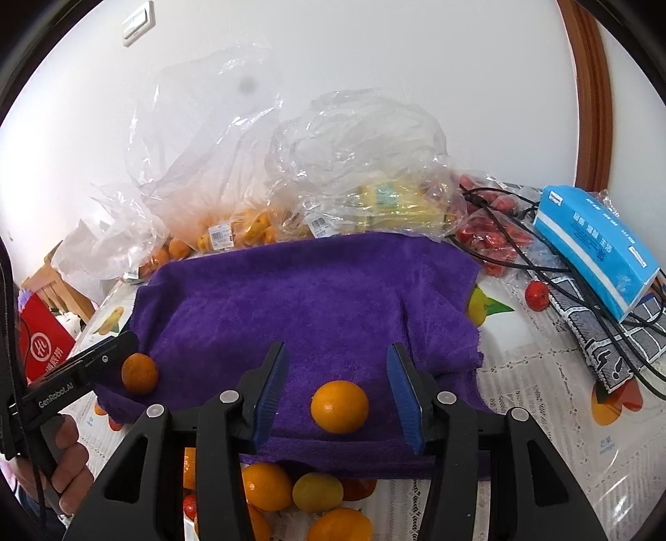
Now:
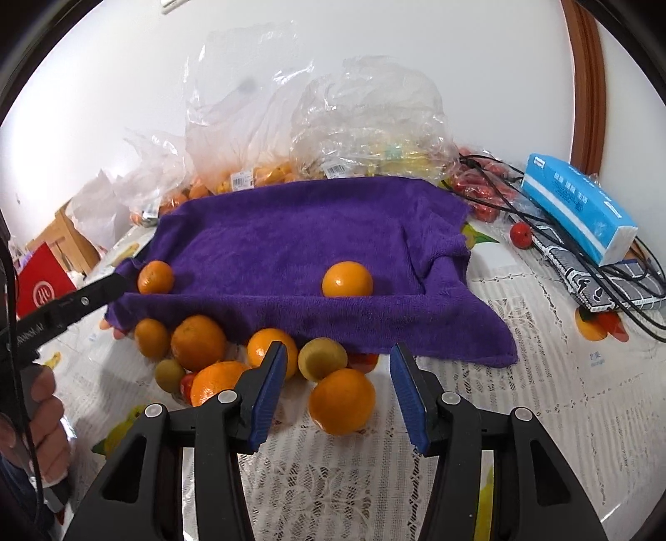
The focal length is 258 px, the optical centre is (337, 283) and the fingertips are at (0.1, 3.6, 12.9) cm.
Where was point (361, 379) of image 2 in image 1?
[356, 517]
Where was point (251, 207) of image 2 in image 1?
[231, 273]
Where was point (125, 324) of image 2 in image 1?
[117, 420]
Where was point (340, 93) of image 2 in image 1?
[317, 131]
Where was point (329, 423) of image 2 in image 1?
out of view
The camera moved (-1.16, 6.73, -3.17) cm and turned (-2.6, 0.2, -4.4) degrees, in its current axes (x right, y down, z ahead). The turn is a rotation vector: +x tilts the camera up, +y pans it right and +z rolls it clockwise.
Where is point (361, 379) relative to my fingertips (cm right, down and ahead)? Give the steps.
Match in image 1: (356, 517)
Lens distortion: too large to triangulate
Depth ≈ 12.3 cm
Right of the camera ≈ 1.2 cm
Down from the camera ≈ 4.8 cm
Offset = (right, down, depth) − fingertips = (1.2, 4.8, 12.3) − (0.1, 3.6, 12.9) = (1.1, 1.2, -0.6) cm
Between the fingers? yes
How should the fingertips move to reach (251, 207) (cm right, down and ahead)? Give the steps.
Match in image 1: (231, 273)
Lens distortion: too large to triangulate
Depth ≈ 32.1 cm
Right of the camera ≈ -11.5 cm
Down from the camera ≈ -10.2 cm
Offset = (right, down, depth) − fingertips = (-11.5, -10.2, 32.1) − (0.1, 3.6, 12.9) = (-11.6, -13.8, 19.2) cm
Between the fingers? no
